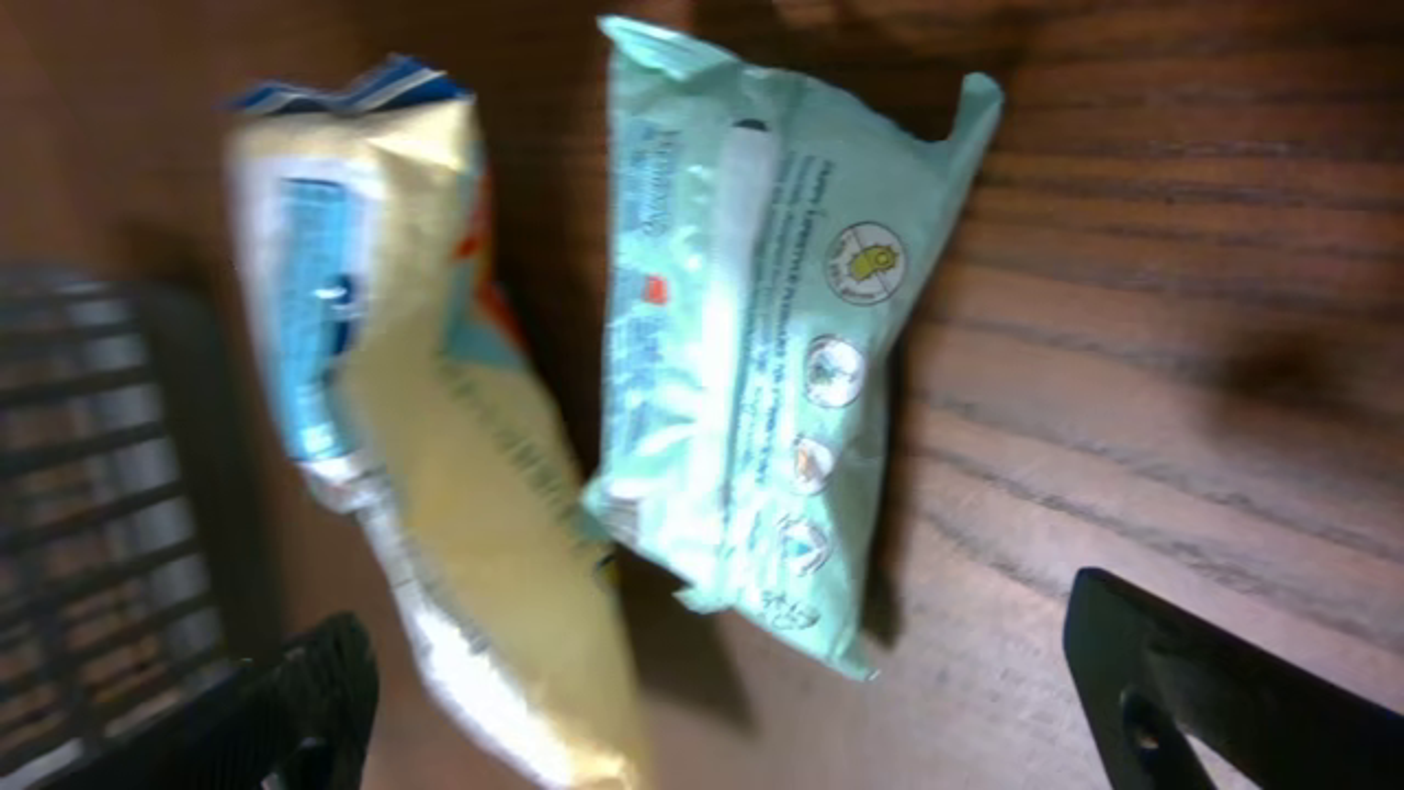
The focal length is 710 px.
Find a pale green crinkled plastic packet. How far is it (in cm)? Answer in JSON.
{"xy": [786, 205], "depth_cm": 11.9}
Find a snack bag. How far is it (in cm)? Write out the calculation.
Location: (411, 402)
Edge pixels: (313, 479), (552, 406)
Apparent size = sqrt((552 - 313)^2 + (479 - 406)^2) = 250 px
Real size: about 6.5 cm
Depth = focal length * real size / apparent size = 710 * 6.5 / 250 = 18.5 cm
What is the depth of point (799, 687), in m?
0.183
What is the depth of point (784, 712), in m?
0.189
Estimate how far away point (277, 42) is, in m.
0.282
